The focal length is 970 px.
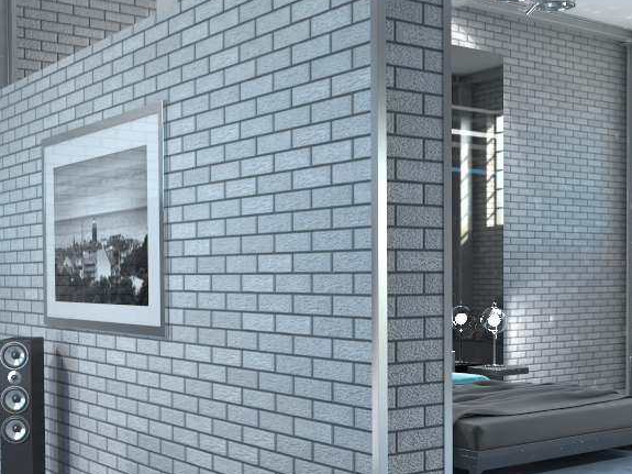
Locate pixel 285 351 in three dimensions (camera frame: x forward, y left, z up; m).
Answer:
(3.45, 0.11, -0.41)

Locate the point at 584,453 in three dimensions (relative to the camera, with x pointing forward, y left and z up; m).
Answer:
(7.21, -2.03, -1.64)

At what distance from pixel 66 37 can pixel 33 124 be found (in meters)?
1.78

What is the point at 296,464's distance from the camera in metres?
3.39

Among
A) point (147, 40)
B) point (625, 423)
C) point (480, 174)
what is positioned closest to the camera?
point (147, 40)

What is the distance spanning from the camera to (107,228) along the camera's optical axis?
4.72 metres

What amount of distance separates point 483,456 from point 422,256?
3.21 meters

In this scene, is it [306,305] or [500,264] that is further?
[500,264]

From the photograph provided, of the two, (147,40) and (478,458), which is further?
(478,458)

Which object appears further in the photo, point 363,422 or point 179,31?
point 179,31

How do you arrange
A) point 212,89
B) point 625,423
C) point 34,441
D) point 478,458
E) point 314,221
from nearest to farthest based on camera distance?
point 314,221 → point 212,89 → point 34,441 → point 478,458 → point 625,423

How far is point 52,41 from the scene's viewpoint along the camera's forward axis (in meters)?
7.14

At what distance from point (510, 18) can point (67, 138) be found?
592 centimetres

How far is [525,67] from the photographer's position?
9919mm

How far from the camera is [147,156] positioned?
4.36 m

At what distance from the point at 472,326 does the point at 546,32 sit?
10.6 feet

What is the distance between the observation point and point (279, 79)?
351 cm

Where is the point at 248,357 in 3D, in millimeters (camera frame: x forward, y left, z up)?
(3658, 251, -455)

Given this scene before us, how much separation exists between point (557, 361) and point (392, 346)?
7.45m

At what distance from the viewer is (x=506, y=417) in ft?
20.7

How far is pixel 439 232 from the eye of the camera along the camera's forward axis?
10.4 ft

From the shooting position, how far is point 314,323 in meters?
3.30

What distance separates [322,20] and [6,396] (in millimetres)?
2781
